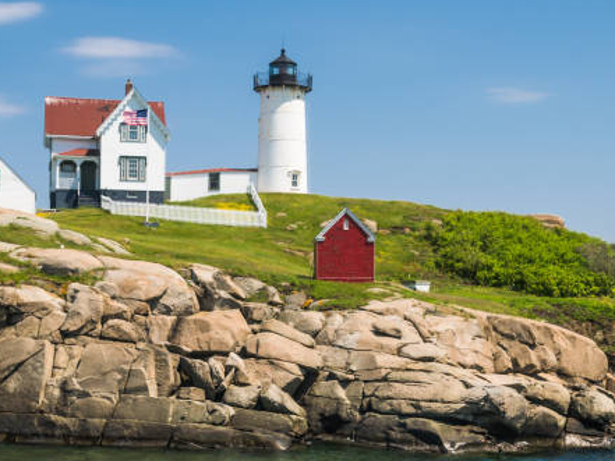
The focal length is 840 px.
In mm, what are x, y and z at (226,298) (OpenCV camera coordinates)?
(-3139, 2652, 32365)

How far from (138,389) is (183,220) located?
89.7 feet

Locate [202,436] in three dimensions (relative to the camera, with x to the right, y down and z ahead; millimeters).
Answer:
(-3251, 6421, 25829)

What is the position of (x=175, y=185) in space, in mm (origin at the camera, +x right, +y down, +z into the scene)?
(-10391, -3504, 65343)

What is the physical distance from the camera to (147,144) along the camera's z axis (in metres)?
57.6

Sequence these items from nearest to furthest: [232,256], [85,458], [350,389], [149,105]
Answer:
1. [85,458]
2. [350,389]
3. [232,256]
4. [149,105]

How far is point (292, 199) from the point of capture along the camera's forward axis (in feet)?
208

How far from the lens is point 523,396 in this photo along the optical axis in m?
29.2

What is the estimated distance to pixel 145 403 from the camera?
85.9ft

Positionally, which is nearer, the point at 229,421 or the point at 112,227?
the point at 229,421

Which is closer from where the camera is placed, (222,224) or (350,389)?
(350,389)

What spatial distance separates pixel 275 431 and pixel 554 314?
17326 mm

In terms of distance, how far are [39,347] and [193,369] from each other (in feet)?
16.5

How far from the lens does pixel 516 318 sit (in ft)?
112

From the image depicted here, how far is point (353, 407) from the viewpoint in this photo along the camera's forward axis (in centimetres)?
2814

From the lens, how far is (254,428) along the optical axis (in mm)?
26420

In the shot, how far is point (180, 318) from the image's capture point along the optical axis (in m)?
30.0

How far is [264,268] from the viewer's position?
3892 centimetres

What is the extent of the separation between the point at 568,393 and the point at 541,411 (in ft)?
5.96

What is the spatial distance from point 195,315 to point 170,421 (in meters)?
5.23

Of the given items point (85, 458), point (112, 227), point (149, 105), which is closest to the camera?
point (85, 458)

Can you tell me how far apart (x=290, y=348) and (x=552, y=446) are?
373 inches
